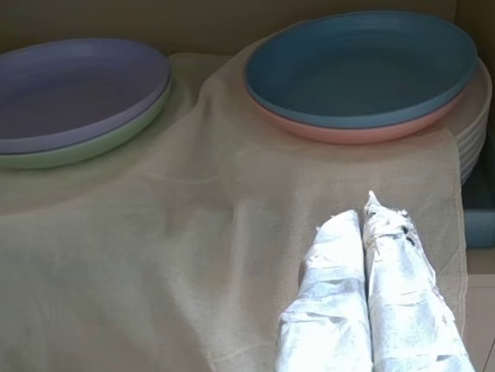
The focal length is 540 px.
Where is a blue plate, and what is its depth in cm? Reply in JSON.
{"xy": [361, 69], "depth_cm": 50.1}
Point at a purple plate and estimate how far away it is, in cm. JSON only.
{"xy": [55, 93], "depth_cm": 49.7}
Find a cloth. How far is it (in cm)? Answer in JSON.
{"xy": [66, 292], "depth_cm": 41.2}
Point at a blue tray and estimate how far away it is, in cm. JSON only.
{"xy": [488, 193], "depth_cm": 45.1}
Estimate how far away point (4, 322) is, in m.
0.44
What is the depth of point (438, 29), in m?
0.49
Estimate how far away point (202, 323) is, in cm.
41.8
